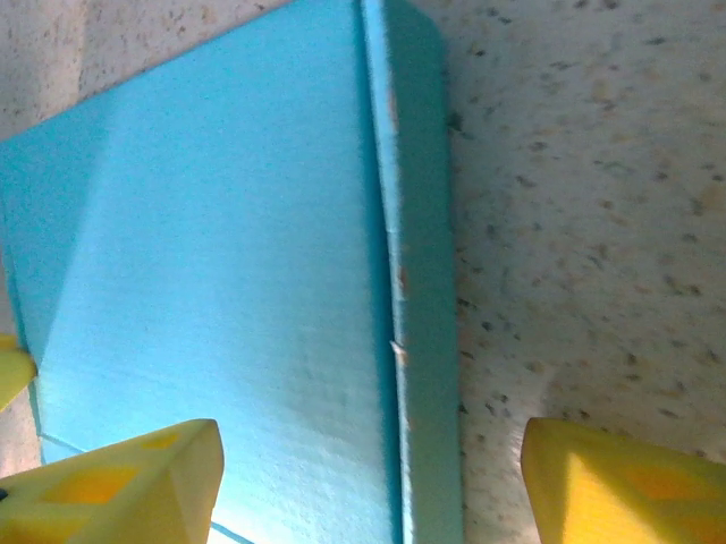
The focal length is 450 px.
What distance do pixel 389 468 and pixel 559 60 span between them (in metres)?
0.090

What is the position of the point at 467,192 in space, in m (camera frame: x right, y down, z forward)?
(0.024, -0.019, 0.101)

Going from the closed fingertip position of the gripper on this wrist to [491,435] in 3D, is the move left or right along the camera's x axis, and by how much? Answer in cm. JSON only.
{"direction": "right", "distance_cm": 2.9}

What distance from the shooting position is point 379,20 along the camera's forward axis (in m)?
0.080

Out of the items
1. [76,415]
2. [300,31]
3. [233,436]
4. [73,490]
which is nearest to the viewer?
[73,490]

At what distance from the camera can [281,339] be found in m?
0.106

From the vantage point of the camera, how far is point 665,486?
6.8 centimetres

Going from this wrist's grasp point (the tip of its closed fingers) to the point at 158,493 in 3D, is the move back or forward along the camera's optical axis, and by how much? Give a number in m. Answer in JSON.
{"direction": "back", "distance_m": 0.025}

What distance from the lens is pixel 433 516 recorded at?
0.100 metres

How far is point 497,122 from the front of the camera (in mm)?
95

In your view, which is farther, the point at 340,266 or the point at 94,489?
the point at 340,266

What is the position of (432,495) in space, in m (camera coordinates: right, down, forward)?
(0.015, 0.049, 0.099)

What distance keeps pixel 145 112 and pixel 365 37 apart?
0.256 feet

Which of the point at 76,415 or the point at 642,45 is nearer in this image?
the point at 642,45

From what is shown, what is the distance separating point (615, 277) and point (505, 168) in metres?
0.032

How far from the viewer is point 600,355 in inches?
3.55

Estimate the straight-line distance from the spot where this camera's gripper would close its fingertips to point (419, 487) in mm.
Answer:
14

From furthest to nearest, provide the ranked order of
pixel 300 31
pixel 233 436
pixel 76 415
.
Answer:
pixel 76 415
pixel 233 436
pixel 300 31

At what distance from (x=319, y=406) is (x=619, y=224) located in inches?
2.89

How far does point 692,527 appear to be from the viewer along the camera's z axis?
57 mm

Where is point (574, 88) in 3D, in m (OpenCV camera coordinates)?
(0.041, -0.037, 0.086)

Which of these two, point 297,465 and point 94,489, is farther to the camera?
point 297,465

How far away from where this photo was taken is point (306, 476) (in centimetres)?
10.9

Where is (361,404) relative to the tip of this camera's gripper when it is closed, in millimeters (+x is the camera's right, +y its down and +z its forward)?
(-2, -8, 1)

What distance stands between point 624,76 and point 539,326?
5.1 cm

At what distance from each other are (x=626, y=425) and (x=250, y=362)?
0.284 feet

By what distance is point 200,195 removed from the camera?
12.0 centimetres
